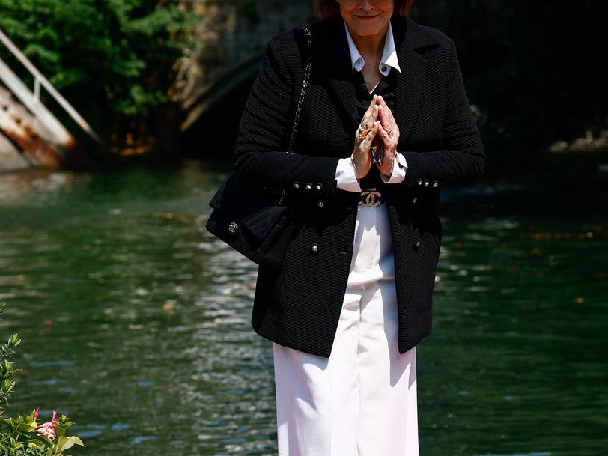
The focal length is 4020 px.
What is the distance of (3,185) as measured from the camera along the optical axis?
69.0m

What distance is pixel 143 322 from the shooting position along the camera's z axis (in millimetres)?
35402

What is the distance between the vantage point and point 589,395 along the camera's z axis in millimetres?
27565

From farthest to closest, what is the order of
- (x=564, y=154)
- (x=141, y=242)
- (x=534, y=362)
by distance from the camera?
(x=564, y=154), (x=141, y=242), (x=534, y=362)

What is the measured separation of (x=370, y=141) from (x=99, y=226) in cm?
4233

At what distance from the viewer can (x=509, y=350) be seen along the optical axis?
31.6m

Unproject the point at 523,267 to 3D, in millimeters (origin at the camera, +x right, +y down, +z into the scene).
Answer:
(2310, 417, 42277)

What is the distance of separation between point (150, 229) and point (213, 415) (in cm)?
2647

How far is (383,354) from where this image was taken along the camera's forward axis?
11.6m

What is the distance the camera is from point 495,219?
53126 millimetres

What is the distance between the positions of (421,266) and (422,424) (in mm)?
14413

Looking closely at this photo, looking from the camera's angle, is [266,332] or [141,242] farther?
[141,242]

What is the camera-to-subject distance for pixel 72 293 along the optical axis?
3960 cm

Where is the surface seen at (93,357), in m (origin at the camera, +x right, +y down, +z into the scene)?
(-1.64, 1.01, 31.50)

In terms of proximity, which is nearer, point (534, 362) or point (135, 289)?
point (534, 362)

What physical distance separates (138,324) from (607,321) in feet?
13.5

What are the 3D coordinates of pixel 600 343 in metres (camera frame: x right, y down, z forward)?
(2.36, 0.92, 32.06)

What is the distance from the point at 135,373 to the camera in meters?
30.0

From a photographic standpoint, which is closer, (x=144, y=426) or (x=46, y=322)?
(x=144, y=426)

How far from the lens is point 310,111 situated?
1169cm

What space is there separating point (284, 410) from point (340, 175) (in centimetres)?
70

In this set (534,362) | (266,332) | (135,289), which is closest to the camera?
(266,332)

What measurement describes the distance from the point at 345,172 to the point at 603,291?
2680 centimetres
